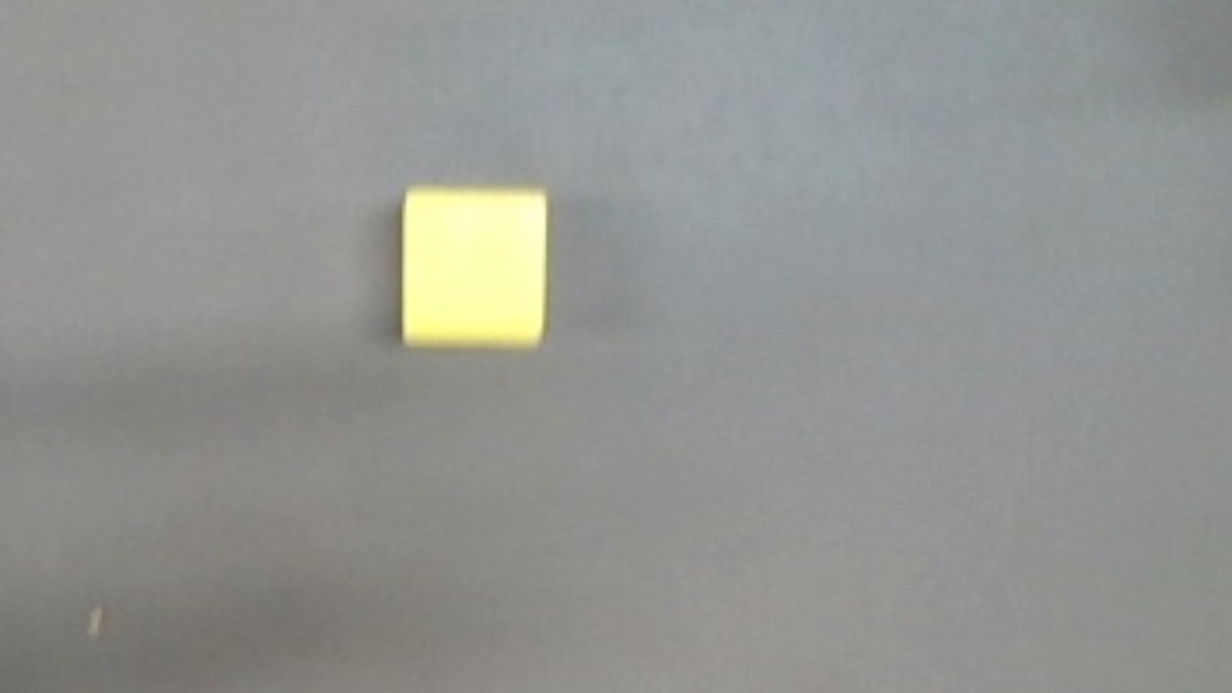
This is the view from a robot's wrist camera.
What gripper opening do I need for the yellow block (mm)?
49 millimeters
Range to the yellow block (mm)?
474 millimeters
